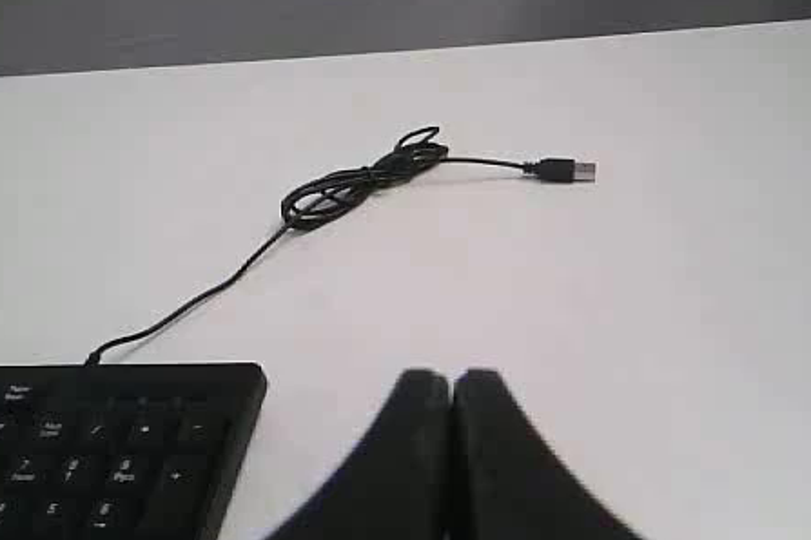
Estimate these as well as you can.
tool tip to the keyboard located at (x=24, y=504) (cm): 23.1
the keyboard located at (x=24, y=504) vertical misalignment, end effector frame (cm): down: 11.5
